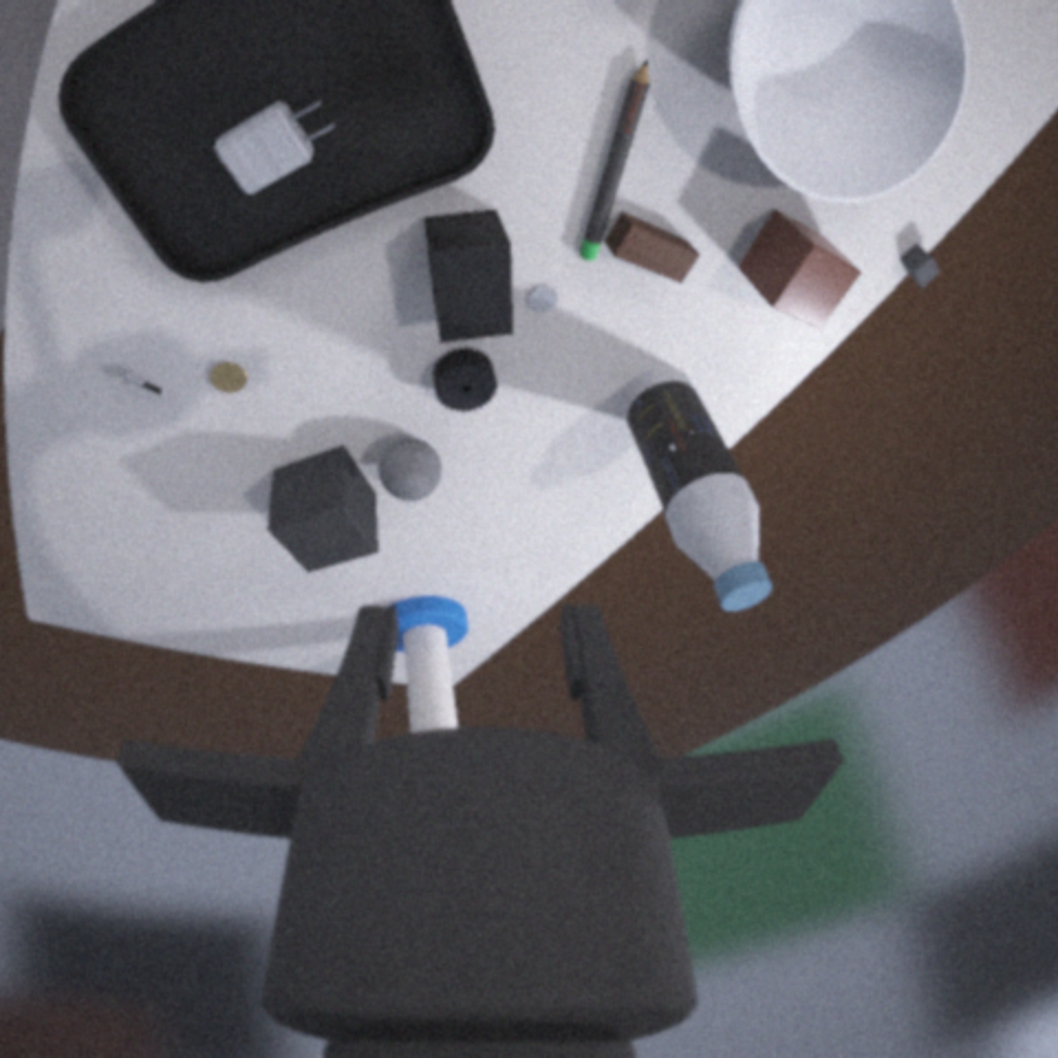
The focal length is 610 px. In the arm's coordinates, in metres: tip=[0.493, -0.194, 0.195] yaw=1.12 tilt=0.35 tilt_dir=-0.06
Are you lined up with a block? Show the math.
Block: pixel (470, 274)
Where the gripper would land: (415, 203)
Error right in the picture ≈ 0.023 m
Error up in the picture ≈ -0.021 m
Picture right, in the arm's axes = (cos(yaw), sin(yaw)) = (cos(1.12), sin(1.12)) = (0.436, 0.900)
Picture up, in the arm's axes = (-sin(yaw), cos(yaw)) = (-0.900, 0.436)
Move = error right · picture right + error up · picture up = 0.023 · (0.436, 0.900) + (-0.021) · (-0.900, 0.436) = (0.029, 0.012) m
New position = tip + move = (0.493, -0.194) + (0.029, 0.012) = (0.522, -0.182) m
Length of the move = √(0.029² + 0.012²) = 0.031 m
Lined up (within 0.02 m)? 0.031 ≥ 0.02, so no
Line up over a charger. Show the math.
Charger: pixel (267, 146)
Where the gripper would land: (415, 203)
Error right in the picture ≈ -0.064 m
Error up in the picture ≈ 0.047 m
Picture right, in the arm's axes = (cos(yaw), sin(yaw)) = (cos(1.12), sin(1.12)) = (0.436, 0.900)
Picture up, in the arm's axes = (-sin(yaw), cos(yaw)) = (-0.900, 0.436)
Move = error right · picture right + error up · picture up = -0.064 · (0.436, 0.900) + 0.047 · (-0.900, 0.436) = (-0.070, -0.037) m
New position = tip + move = (0.493, -0.194) + (-0.070, -0.037) = (0.423, -0.231) m
Length of the move = √((-0.070)² + (-0.037)²) = 0.079 m
Lined up already (within 0.02 m)? 0.079 ≥ 0.02, so no
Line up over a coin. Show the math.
Coin: pixel (543, 298)
Where the gripper would land: (415, 203)
Error right in the picture ≈ 0.070 m
Error up in the picture ≈ -0.064 m
Picture right, in the arm's axes = (cos(yaw), sin(yaw)) = (cos(1.12), sin(1.12)) = (0.436, 0.900)
Picture up, in the arm's axes = (-sin(yaw), cos(yaw)) = (-0.900, 0.436)
Move = error right · picture right + error up · picture up = 0.070 · (0.436, 0.900) + (-0.064) · (-0.900, 0.436) = (0.088, 0.035) m
New position = tip + move = (0.493, -0.194) + (0.088, 0.035) = (0.581, -0.159) m
Length of the move = √(0.088² + 0.035²) = 0.095 m
Lined up already (within 0.02 m)? 0.095 ≥ 0.02, so no
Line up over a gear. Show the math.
Gear: pixel (463, 380)
Where the gripper would land: (415, 203)
Error right in the picture ≈ 0.021 m
Error up in the picture ≈ -0.108 m
Picture right, in the arm's axes = (cos(yaw), sin(yaw)) = (cos(1.12), sin(1.12)) = (0.436, 0.900)
Picture up, in the arm's axes = (-sin(yaw), cos(yaw)) = (-0.900, 0.436)
Move = error right · picture right + error up · picture up = 0.021 · (0.436, 0.900) + (-0.108) · (-0.900, 0.436) = (0.106, -0.028) m
New position = tip + move = (0.493, -0.194) + (0.106, -0.028) = (0.599, -0.222) m
Length of the move = √(0.106² + (-0.028)²) = 0.110 m
Lined up already (within 0.02 m)? 0.110 ≥ 0.02, so no
